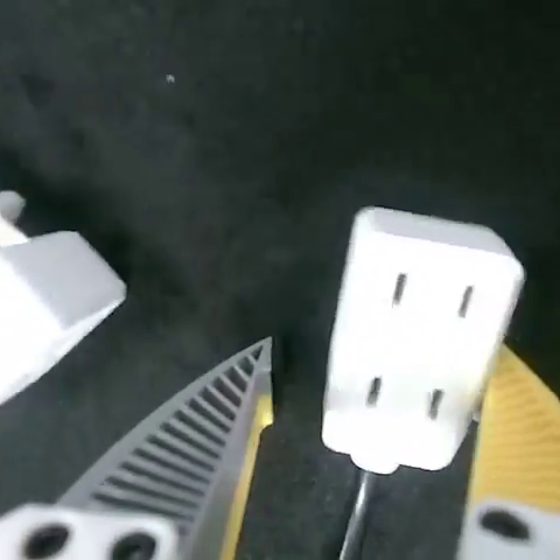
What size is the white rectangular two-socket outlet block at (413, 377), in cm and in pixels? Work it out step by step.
Physical size ≈ 5.0 cm
Opposite edges: (396, 468), (444, 220)
Size in pixels = √((444 − 396)² + (468 − 220)²) = 253 px
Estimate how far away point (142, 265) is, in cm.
12.7
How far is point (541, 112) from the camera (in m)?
0.11
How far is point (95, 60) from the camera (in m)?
0.12
